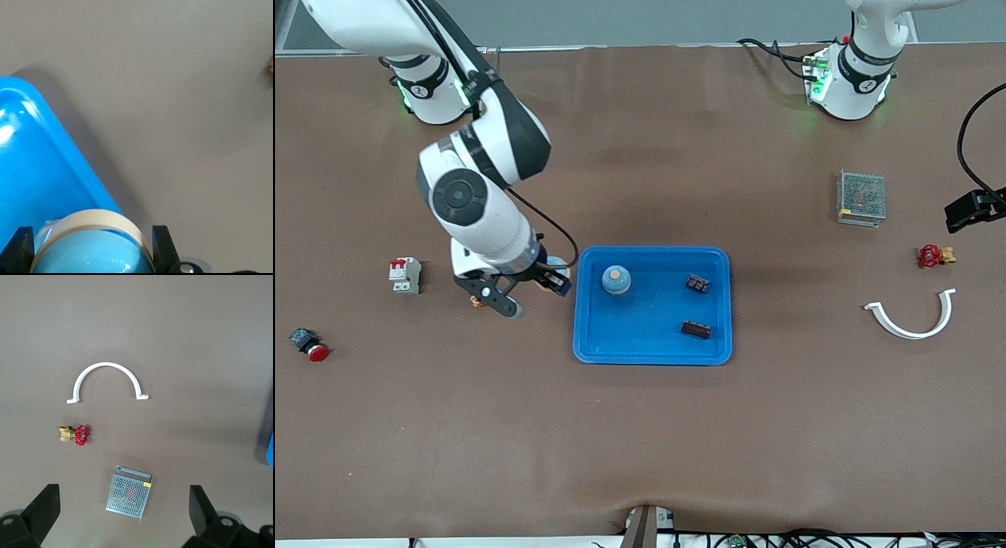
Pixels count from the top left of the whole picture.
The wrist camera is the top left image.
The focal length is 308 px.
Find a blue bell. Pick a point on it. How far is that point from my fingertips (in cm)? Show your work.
Where the fingertips would meet: pixel (91, 239), depth: about 16.4 cm
Blue bell: pixel (86, 264), depth: about 12.1 cm
Ahead = object depth - fingertip depth = 12.1 - 16.4 = -4.3 cm
Right of the fingertips: about 0.1 cm
Down from the fingertips: about -0.5 cm
Straight-line distance = sqrt(ahead^2 + right^2 + down^2) = sqrt((-4.3)^2 + 0.1^2 + (-0.5)^2) = 4.3 cm
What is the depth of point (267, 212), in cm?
33.3
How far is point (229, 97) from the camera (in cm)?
31.0
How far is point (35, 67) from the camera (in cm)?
31.3
